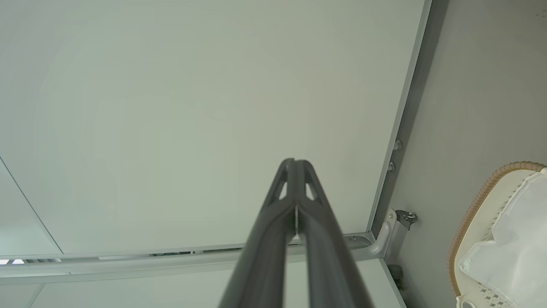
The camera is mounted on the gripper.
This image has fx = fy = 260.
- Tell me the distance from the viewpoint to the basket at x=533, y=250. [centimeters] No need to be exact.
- about 38 centimeters
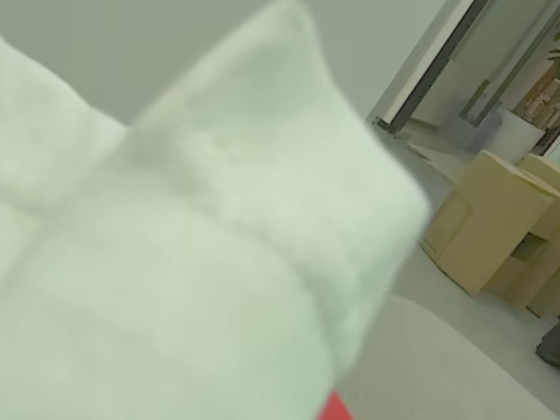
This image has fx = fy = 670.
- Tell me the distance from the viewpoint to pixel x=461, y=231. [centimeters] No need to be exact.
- about 254 centimeters
